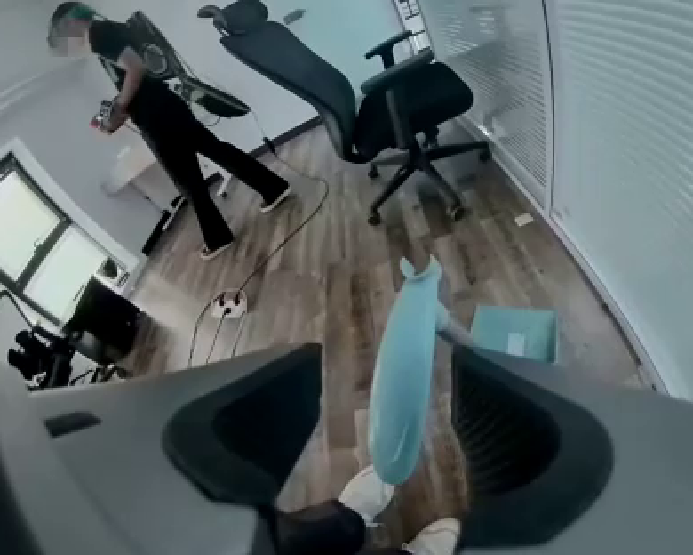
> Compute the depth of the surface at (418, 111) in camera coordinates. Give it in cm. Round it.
76
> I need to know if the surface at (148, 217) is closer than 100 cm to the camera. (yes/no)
no
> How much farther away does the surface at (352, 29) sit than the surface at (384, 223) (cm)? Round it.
46
